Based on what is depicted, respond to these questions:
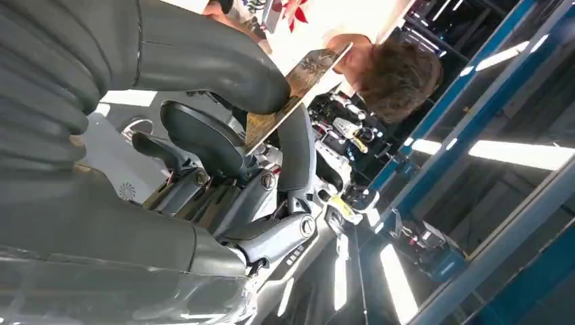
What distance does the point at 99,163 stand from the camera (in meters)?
1.442

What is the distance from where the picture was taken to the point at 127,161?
147.4cm

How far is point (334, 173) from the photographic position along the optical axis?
6.634ft

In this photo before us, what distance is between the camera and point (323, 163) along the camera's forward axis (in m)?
2.025

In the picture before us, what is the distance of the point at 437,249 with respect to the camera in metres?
2.185
